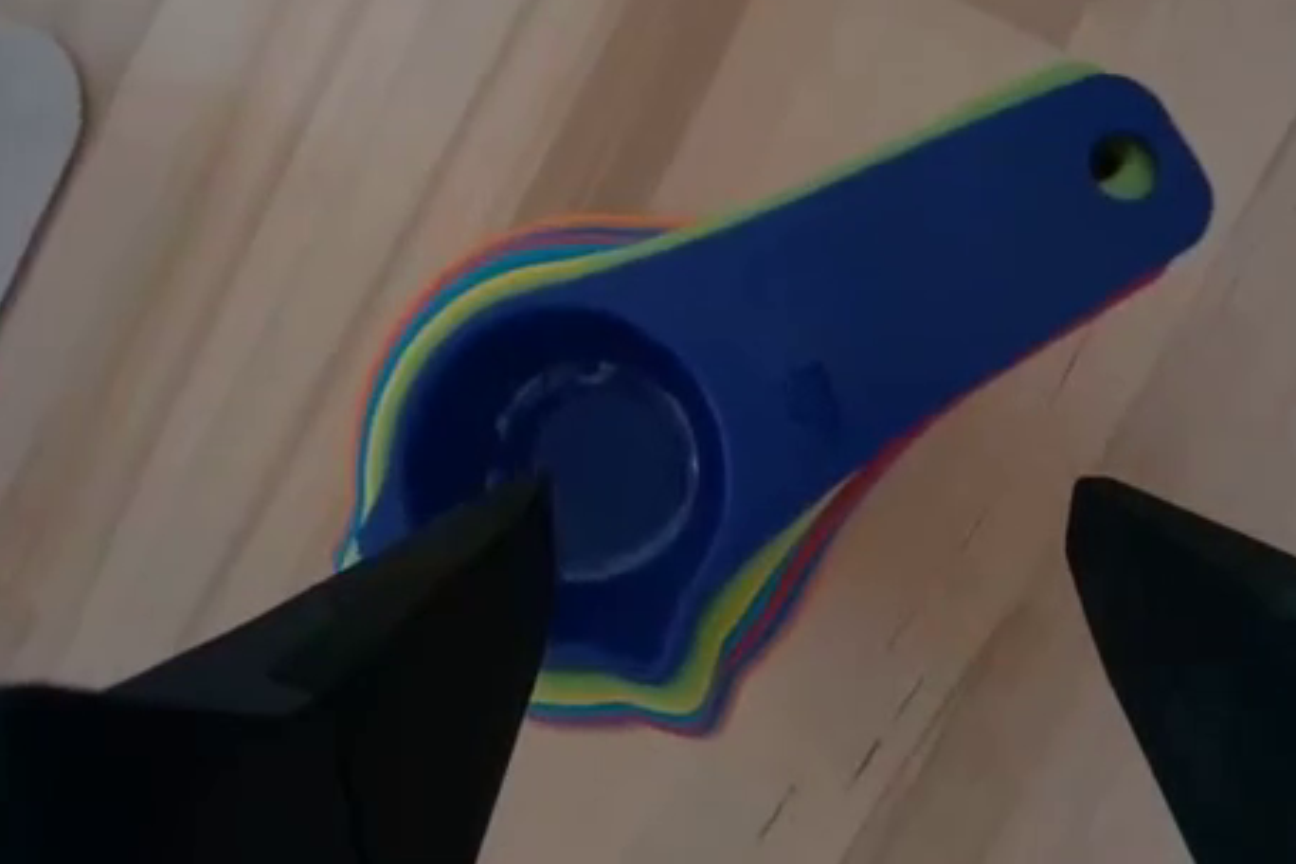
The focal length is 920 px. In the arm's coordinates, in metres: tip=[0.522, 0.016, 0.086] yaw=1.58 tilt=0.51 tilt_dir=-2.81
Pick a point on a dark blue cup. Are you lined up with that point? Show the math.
Dark blue cup: pixel (814, 345)
Where the gripper would land: (847, 521)
Error right in the picture ≈ -0.004 m
Error up in the picture ≈ 0.024 m
Picture right, in the arm's axes = (cos(yaw), sin(yaw)) = (cos(1.58), sin(1.58)) = (-0.009, 1.000)
Picture up, in the arm's axes = (-sin(yaw), cos(yaw)) = (-1.000, -0.009)
Move = error right · picture right + error up · picture up = -0.004 · (-0.009, 1.000) + 0.024 · (-1.000, -0.009) = (-0.024, -0.004) m
New position = tip + move = (0.522, 0.016) + (-0.024, -0.004) = (0.498, 0.012) m
Length of the move = √((-0.024)² + (-0.004)²) = 0.024 m
Lined up (within 0.02 m)? 0.024 ≥ 0.02, so no
